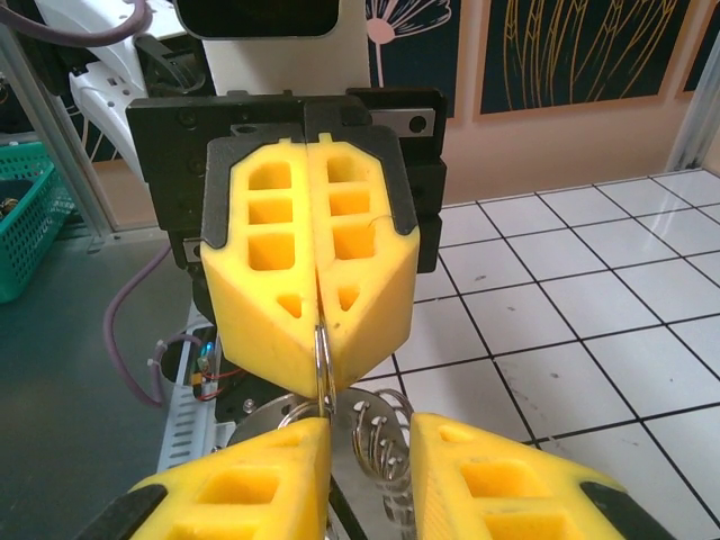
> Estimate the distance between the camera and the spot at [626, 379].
~17 inches
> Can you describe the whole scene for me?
A gripper with yellow fingers is closed on a thin metal piece, while another pair of yellow fingers reaches in from the bottom of the photo. Metal rings lie between them, with a dark surface on the left and white square tiles with dark lines on the right. Behind them is a pinkish wall with dark pictures showing plant-like designs.
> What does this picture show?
Two yellow robotic grippers face each other over some shiny metal rings, with the far gripper holding a piece of metal between its closed fingers.
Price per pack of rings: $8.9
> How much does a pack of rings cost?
$8.9 per pack
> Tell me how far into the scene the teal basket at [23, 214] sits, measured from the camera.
~23 inches
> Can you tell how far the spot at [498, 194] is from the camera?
~31 inches
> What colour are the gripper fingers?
The gripper fingers are yellow, with some black parts.
